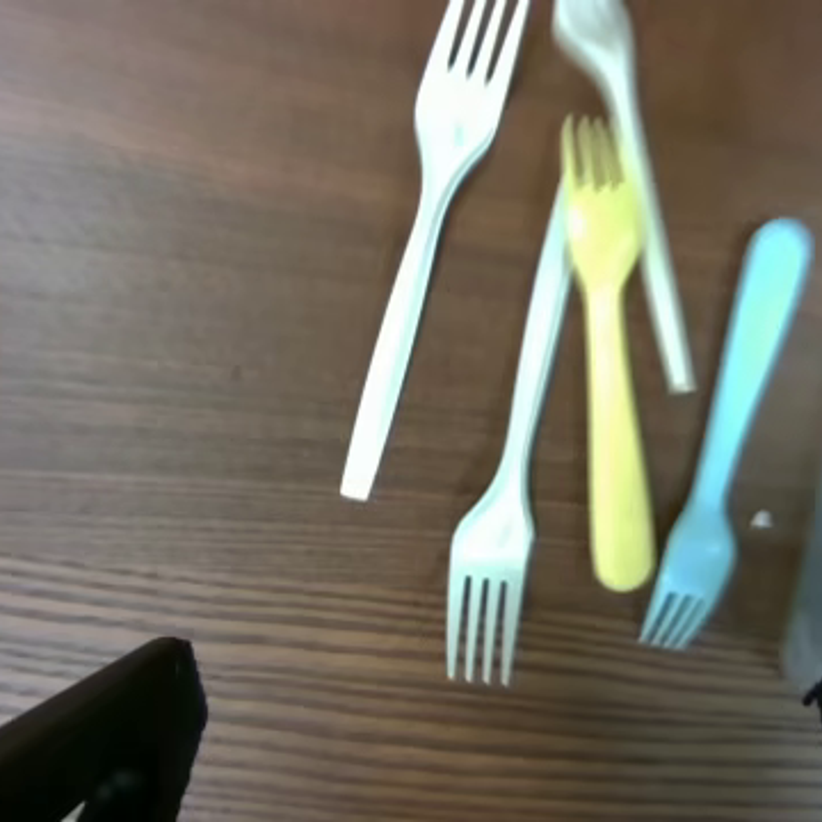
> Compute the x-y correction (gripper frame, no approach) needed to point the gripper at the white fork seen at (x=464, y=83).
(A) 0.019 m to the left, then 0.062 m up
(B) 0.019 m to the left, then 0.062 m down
A
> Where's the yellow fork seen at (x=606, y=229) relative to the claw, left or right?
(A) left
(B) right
B
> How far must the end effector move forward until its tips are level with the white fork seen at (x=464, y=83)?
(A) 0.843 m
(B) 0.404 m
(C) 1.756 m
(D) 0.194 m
D
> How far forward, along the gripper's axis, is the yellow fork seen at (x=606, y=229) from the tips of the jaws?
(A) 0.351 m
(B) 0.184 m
B
